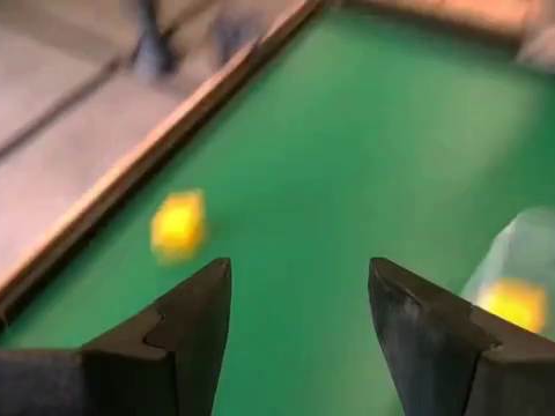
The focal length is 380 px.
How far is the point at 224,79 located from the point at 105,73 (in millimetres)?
1756

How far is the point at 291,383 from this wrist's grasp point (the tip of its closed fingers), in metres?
0.180

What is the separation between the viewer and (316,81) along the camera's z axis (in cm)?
43.4

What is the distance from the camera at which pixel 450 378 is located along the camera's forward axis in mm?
67

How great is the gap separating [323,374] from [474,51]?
0.421m

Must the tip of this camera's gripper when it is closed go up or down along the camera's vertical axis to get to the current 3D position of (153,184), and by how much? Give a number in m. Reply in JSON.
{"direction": "up", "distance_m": 0.043}

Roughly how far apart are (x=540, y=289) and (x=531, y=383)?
0.299 metres

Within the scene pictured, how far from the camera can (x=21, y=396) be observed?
0.035 m

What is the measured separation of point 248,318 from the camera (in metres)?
0.284

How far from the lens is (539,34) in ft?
1.489

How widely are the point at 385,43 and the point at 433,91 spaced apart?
9.9 cm

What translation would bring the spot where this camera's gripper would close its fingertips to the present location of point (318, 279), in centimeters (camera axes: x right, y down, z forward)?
(2.5, 3.7, 19.1)

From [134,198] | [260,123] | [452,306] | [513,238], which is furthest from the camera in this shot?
[260,123]

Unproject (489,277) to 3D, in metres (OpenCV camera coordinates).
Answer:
(0.159, 0.053, 0.283)

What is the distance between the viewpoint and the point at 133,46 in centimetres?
198.0

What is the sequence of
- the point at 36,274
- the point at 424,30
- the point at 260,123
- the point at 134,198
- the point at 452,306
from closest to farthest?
the point at 452,306 < the point at 36,274 < the point at 134,198 < the point at 260,123 < the point at 424,30

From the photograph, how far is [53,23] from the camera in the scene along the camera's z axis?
2.132m

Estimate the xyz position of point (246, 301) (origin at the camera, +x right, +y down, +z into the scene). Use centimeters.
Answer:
(-2.4, 7.3, 29.1)

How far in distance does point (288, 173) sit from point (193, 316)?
0.297 metres

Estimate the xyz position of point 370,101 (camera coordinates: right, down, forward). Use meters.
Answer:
(0.102, -0.118, 0.415)

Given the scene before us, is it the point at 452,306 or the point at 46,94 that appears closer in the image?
the point at 452,306

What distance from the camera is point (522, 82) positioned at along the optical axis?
42.6cm

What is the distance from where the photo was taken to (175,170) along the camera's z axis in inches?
14.34

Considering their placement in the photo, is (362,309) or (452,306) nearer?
(452,306)

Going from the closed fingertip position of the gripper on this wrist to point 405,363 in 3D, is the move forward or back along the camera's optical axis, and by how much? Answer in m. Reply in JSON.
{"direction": "back", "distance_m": 0.026}

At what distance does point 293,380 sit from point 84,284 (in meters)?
0.181

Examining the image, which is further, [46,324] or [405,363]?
[46,324]
